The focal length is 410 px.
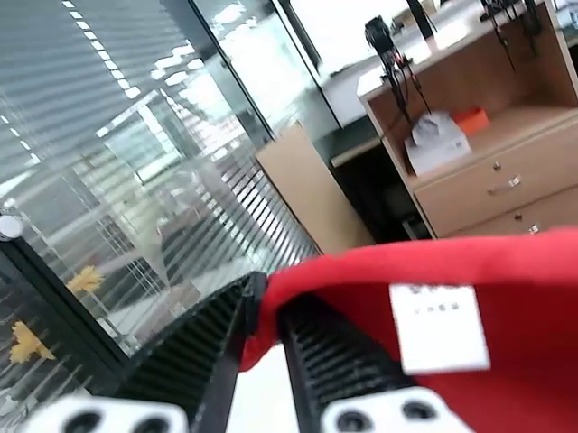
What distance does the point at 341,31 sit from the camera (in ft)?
9.097

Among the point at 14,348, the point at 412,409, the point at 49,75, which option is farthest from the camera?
the point at 49,75

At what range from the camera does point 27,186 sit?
2.477 feet

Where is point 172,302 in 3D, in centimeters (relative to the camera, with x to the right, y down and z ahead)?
(-24.0, 20.5, 92.5)

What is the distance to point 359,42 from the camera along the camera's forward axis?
277.1 cm

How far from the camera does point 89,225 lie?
2.742ft

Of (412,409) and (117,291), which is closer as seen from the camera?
(412,409)

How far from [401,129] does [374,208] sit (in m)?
0.488

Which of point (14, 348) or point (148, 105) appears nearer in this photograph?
point (14, 348)

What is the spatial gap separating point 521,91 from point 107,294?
5.401 ft

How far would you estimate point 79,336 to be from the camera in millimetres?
670

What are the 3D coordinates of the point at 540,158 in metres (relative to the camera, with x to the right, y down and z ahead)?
(0.871, -0.178, 1.378)

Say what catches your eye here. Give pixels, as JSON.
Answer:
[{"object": "red shirt", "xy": [528, 308]}]

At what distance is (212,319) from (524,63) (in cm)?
184.7

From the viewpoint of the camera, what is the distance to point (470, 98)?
5.519 feet

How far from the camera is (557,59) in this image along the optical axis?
1.396 metres

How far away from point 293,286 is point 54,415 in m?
0.065

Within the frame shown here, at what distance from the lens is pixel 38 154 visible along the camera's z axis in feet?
2.622
